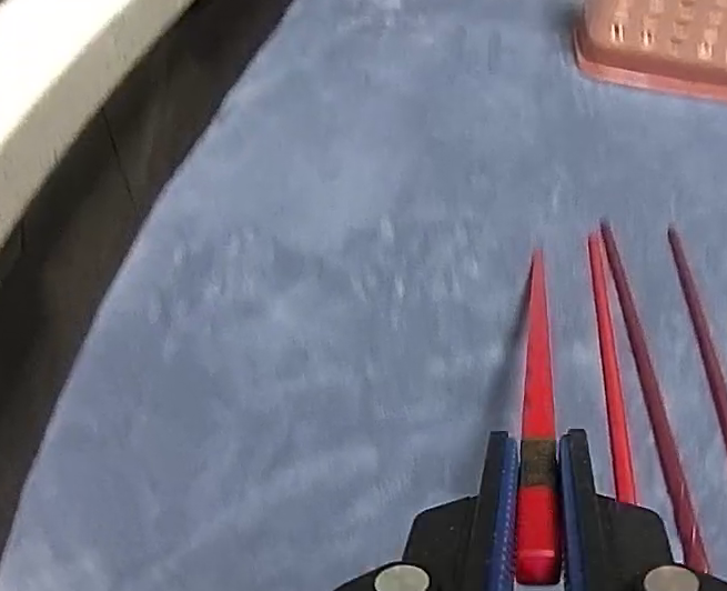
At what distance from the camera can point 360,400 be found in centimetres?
27.7

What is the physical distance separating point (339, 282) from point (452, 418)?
8.5cm

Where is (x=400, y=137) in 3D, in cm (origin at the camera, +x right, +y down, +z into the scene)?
(1.9, -8.7, 37.2)

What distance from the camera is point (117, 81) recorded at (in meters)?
0.384

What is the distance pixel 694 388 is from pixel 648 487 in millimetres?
53

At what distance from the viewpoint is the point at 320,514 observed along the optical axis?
0.249 m

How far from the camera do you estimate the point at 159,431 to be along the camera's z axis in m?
0.276

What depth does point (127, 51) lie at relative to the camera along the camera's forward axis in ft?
1.263

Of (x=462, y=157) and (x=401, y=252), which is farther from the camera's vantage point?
(x=462, y=157)

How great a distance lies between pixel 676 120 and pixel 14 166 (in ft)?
1.227

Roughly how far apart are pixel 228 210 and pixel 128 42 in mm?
139

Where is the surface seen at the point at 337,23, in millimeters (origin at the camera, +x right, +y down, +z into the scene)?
(-24, -185, 448)

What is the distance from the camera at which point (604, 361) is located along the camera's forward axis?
277 millimetres

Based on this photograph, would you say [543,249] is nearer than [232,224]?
Yes

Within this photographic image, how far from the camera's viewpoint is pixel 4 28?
0.369m

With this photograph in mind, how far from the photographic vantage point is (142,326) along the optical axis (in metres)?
0.309

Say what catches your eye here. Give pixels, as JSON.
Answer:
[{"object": "red chopstick", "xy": [537, 394]}]
